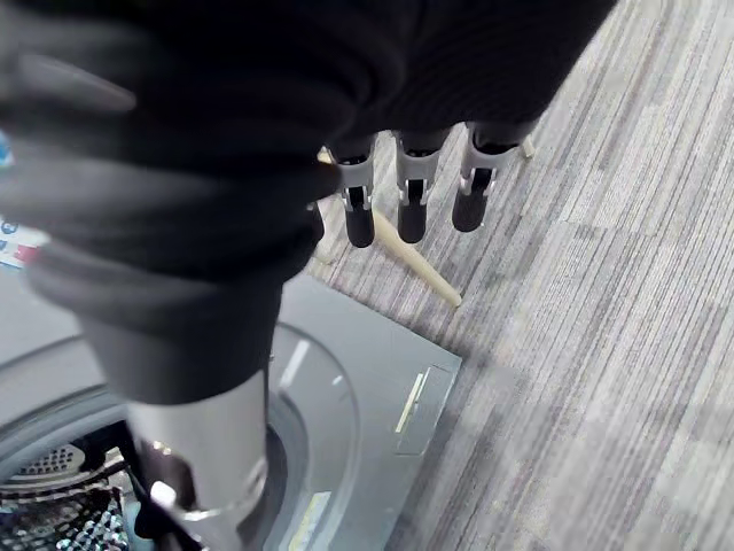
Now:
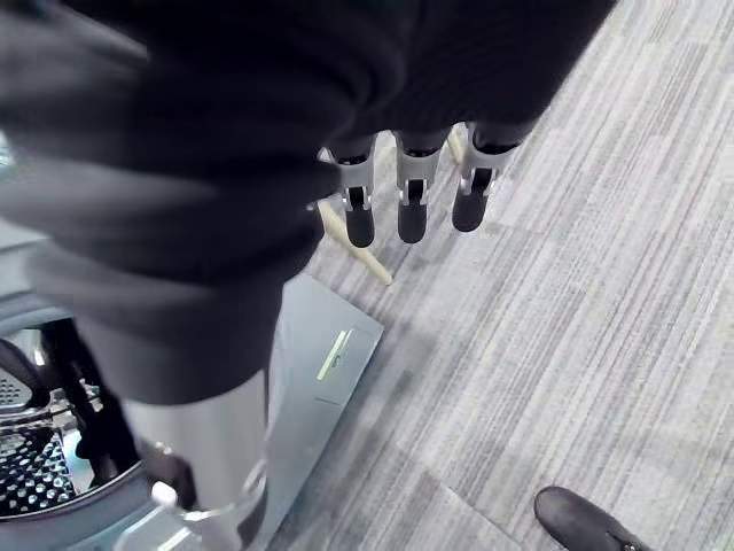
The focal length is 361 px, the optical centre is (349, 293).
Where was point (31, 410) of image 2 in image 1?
[86, 473]
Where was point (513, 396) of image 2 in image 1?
[644, 446]
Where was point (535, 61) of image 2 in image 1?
on the gripper
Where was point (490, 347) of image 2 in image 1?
[603, 382]
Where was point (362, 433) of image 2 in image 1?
[448, 485]
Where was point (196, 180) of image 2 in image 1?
on the gripper
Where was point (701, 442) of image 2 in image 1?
out of view
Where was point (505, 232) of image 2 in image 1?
[603, 236]
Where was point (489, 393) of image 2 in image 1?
[610, 441]
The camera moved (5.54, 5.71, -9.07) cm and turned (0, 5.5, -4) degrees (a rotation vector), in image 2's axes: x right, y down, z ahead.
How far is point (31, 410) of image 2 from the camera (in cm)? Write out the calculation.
Match in image 1: (86, 473)
Lens distortion: small
With the camera's turn undone = (86, 473) rotated by (0, -5.5, 4) degrees = (15, 466)
Parallax in y = 466 - 410 = 56 px
Pixels from centre = 466 - 293 = 173 px
Depth = (focal length × move down - pixels from centre × move ahead) / parallax = (361 × 5.71 - 173 × (-9.07)) / 56 = (2061.31 - (-1569.11)) / 56 = 3630.42 / 56 = 64.8 cm
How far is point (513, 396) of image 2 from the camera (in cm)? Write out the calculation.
Match in image 1: (644, 446)
Lens distortion: small
With the camera's turn undone = (644, 446) rotated by (0, -5.5, 4) degrees = (580, 453)
Parallax in x = 580 - 513 = 67 px
Pixels from centre = 580 - 349 = 231 px
Depth = (focal length × move right - pixels from centre × move ahead) / parallax = (361 × 5.54 - 231 × (-9.07)) / 67 = (1999.94 - (-2095.17)) / 67 = 4095.11 / 67 = 61.1 cm
